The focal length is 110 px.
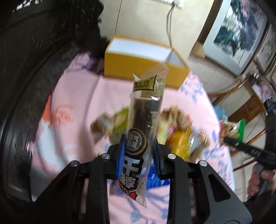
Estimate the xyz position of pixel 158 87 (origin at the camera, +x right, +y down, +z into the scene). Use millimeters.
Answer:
(21, -23, 105)

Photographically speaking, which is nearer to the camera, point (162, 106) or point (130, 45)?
point (162, 106)

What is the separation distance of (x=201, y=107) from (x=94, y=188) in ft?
1.674

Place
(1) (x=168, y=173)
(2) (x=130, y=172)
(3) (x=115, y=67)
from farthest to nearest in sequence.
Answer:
(3) (x=115, y=67), (2) (x=130, y=172), (1) (x=168, y=173)

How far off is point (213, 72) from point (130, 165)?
93.3 cm

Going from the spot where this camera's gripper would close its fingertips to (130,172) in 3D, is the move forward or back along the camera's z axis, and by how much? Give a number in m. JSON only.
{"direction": "back", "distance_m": 0.038}

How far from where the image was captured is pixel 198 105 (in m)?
0.432

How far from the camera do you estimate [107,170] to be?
2.56 inches

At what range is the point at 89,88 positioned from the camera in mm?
345

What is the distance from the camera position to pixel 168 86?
1.426ft

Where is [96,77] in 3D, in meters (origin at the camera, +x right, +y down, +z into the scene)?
(-0.165, -0.128, 0.386)

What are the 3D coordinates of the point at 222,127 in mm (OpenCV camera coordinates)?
(196, 42, 186)

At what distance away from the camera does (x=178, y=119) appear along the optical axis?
0.971ft

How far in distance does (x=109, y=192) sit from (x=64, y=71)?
484mm

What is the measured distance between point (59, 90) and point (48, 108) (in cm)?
7.7

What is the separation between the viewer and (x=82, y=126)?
0.262 m

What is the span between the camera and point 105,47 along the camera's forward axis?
0.435m

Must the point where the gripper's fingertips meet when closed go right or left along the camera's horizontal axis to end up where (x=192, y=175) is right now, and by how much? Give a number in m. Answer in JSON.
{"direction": "right", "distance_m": 0.041}

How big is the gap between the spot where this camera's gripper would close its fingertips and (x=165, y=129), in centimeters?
13.2

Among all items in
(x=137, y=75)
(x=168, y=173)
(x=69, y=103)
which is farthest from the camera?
(x=137, y=75)

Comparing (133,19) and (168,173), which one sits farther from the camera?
(133,19)

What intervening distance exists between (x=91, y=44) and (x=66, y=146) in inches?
18.13

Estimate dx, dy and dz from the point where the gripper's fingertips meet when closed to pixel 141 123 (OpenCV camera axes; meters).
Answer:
(0.004, -0.021, -0.030)

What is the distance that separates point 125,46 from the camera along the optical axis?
480 mm

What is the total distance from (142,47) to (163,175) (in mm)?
567

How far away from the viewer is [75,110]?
28.6 cm

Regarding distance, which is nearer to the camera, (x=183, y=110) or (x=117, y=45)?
(x=183, y=110)
